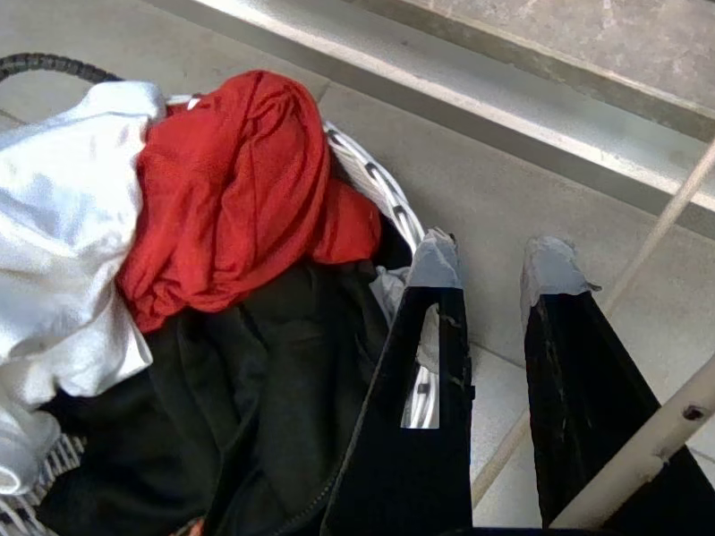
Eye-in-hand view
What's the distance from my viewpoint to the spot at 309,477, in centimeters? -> About 37.6cm.
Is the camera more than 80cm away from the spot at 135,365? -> No.
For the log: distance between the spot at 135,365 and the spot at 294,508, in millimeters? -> About 145mm.
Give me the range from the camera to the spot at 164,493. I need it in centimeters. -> About 43.8cm.
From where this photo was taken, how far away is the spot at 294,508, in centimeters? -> About 37.7cm.
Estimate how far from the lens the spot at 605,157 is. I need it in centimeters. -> About 60.4cm.
